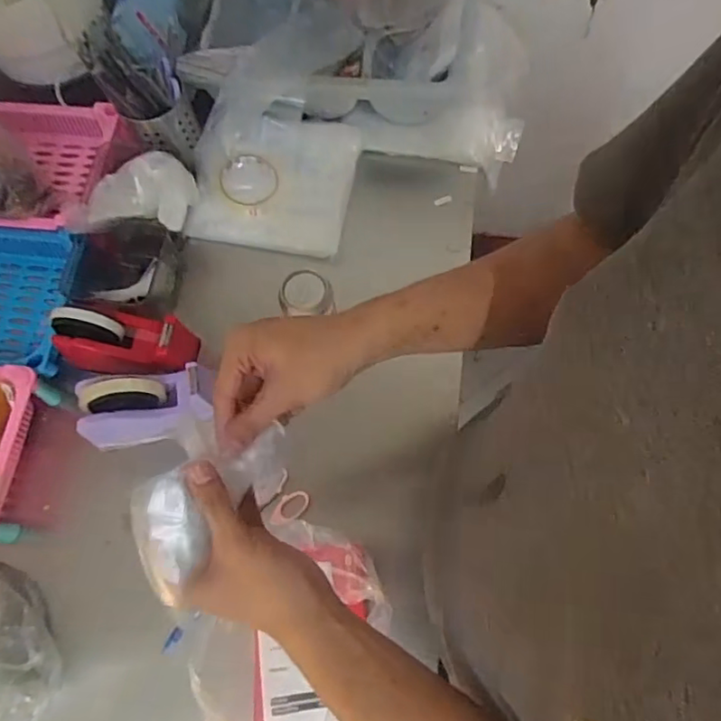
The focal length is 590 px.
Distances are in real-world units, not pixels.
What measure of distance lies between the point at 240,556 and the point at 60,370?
488 mm

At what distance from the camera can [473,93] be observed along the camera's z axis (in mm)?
786

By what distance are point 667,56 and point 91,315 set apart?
0.996m

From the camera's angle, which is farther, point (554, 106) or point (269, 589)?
point (554, 106)

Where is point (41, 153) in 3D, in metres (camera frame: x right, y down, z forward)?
(-0.459, -0.298, 0.843)

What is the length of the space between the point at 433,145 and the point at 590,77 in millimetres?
388

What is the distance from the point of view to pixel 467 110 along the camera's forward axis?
2.704ft

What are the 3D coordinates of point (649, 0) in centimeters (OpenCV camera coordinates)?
(45.4, -56.7, 92.4)

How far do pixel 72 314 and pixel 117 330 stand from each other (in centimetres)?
5.0

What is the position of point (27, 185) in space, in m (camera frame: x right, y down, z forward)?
(-0.430, -0.226, 0.757)

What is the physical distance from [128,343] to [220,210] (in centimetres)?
21.1

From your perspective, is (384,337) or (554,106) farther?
(554,106)

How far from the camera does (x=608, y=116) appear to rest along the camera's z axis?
42.03 inches

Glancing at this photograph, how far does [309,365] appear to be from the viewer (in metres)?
0.386

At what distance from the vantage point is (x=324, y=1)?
0.913 m

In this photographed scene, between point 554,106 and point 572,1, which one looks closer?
point 572,1

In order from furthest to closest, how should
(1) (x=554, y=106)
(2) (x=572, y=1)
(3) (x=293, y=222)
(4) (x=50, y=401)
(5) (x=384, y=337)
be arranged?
(1) (x=554, y=106) > (2) (x=572, y=1) > (3) (x=293, y=222) > (4) (x=50, y=401) > (5) (x=384, y=337)

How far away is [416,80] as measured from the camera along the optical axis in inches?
30.11

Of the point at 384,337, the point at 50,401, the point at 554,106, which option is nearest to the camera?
the point at 384,337

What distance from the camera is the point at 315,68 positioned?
81.4cm

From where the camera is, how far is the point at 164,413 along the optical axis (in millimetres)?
673

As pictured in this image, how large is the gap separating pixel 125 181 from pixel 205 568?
0.548m

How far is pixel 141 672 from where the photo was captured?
615 mm
